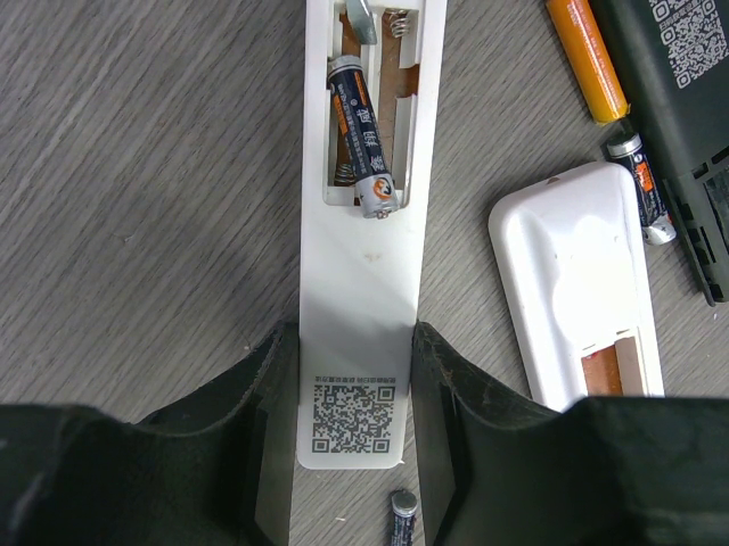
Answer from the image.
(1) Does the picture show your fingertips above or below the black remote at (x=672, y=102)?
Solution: below
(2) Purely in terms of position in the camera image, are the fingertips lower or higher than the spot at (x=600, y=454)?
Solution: higher
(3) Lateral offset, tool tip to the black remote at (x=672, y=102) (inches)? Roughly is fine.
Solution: 4 right
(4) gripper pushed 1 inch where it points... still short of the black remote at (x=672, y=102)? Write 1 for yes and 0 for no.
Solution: 1
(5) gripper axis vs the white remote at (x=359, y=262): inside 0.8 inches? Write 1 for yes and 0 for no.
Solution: 0
